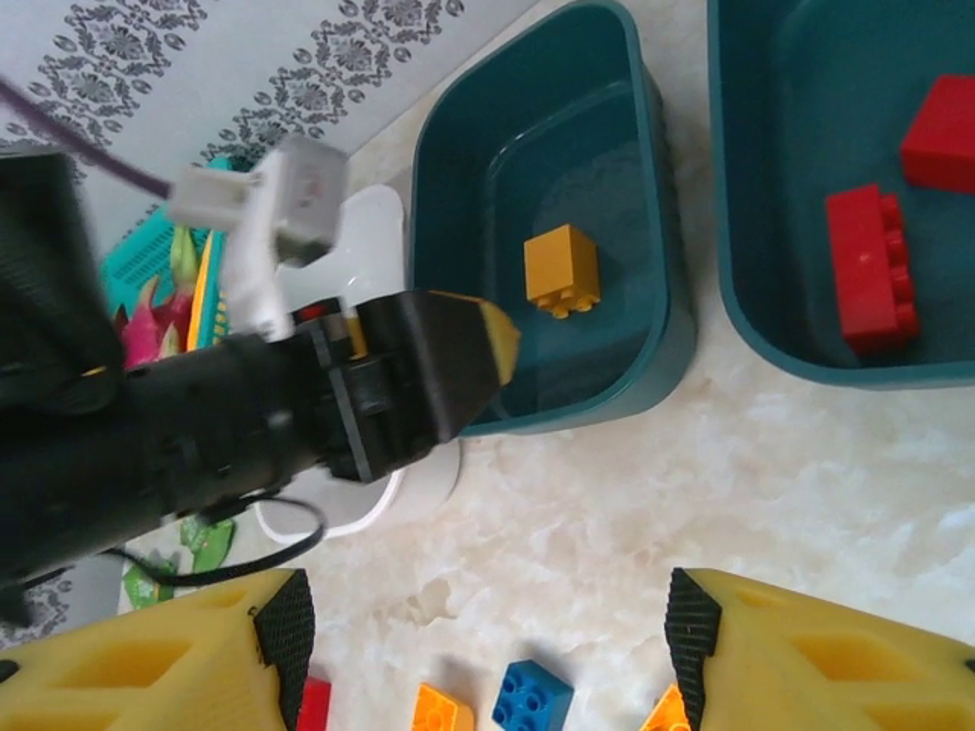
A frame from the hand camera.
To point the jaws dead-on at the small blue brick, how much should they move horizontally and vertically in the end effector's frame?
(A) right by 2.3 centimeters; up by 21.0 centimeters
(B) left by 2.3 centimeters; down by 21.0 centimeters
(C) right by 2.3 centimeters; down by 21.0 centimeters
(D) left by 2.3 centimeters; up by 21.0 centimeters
(C) right by 2.3 centimeters; down by 21.0 centimeters
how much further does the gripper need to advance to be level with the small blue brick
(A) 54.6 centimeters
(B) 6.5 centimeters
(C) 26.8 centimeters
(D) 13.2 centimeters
(D) 13.2 centimeters
